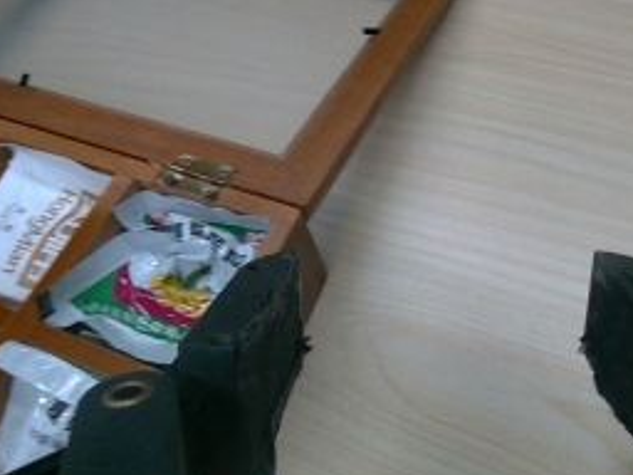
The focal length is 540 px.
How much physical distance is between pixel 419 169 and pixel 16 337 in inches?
6.47

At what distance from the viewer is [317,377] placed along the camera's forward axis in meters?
0.206

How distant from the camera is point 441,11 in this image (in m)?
0.264

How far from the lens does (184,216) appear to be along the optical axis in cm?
19.8

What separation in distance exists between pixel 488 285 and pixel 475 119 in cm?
8.7

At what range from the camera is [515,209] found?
0.223 meters

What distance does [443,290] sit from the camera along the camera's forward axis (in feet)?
0.695

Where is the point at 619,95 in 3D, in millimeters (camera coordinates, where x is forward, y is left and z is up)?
(240, -145, 69)

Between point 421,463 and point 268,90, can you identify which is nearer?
point 421,463

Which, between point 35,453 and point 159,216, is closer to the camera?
point 35,453

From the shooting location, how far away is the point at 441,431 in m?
0.186

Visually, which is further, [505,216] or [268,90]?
[268,90]

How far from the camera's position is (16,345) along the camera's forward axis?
0.171 metres

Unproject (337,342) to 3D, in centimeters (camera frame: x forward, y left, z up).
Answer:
(21.1, -0.9, -4.1)

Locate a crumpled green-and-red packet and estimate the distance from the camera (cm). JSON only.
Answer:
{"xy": [171, 283], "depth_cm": 18.2}

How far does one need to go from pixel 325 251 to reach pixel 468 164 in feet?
0.251

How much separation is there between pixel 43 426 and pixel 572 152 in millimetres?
226

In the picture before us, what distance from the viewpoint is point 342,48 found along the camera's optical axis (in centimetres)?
28.9
